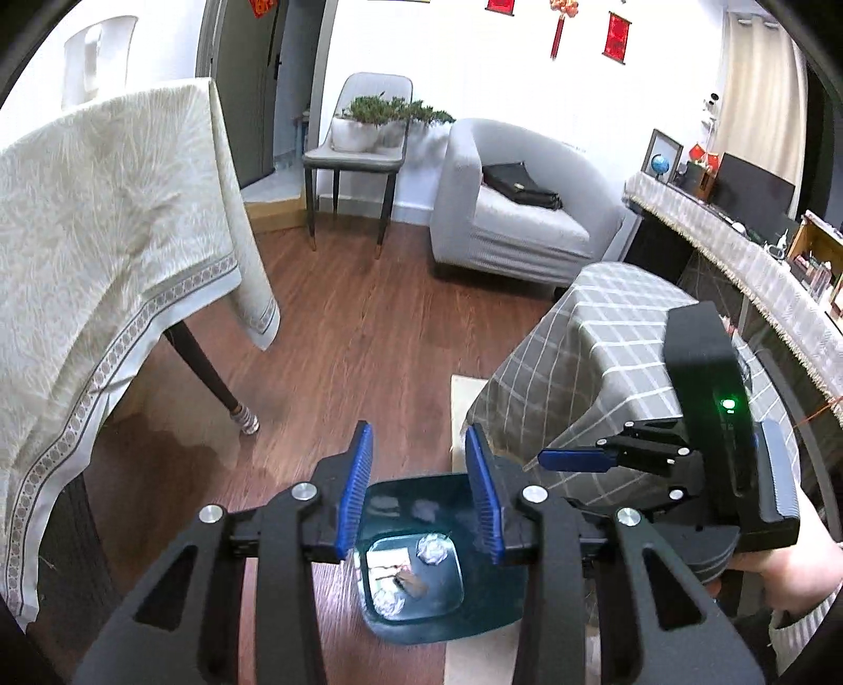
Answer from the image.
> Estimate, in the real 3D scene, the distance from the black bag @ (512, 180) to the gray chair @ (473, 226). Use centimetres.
39.2
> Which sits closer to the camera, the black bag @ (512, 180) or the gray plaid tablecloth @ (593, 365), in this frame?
gray plaid tablecloth
